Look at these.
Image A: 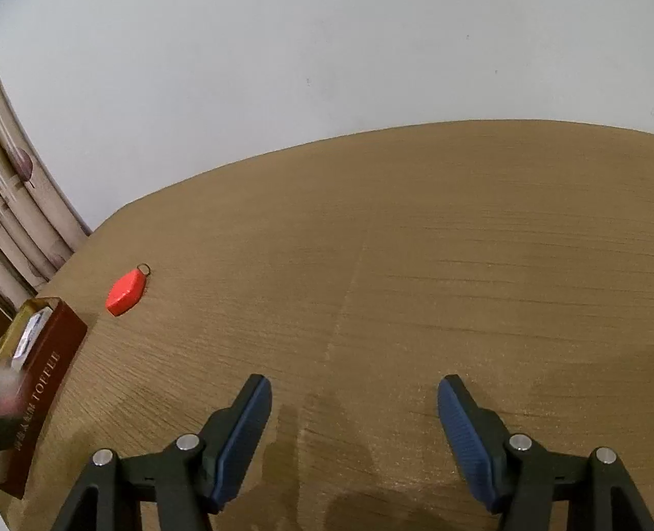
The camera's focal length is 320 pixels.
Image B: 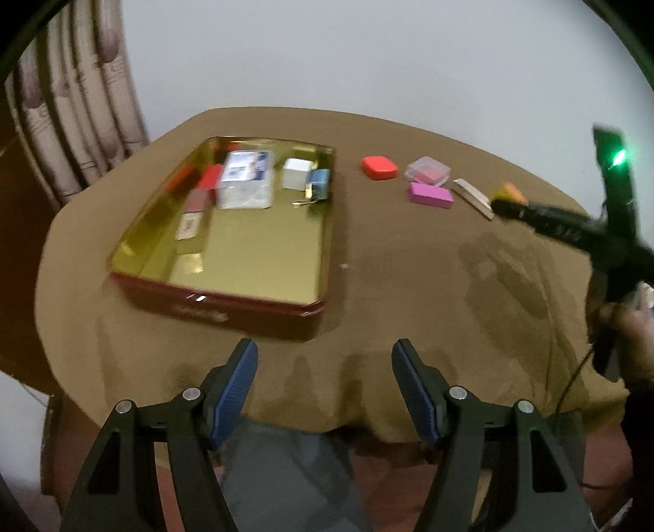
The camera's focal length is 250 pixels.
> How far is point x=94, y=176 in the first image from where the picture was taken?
Point x=94, y=176 in the first image appears at a camera distance of 0.602 metres.
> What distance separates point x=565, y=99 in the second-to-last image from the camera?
In camera coordinates, point x=565, y=99 in the second-to-last image has a depth of 0.257 metres.
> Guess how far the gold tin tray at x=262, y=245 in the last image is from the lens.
The gold tin tray at x=262, y=245 in the last image sits 0.251 metres from the camera.
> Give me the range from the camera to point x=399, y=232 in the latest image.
The distance from the camera to point x=399, y=232 in the latest image is 0.280 metres.
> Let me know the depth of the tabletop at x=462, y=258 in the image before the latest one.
The depth of the tabletop at x=462, y=258 in the image before the latest one is 0.187 metres.
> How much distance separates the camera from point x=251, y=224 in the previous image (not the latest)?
Relative to the camera, point x=251, y=224 in the previous image (not the latest) sits at a depth of 0.316 metres.
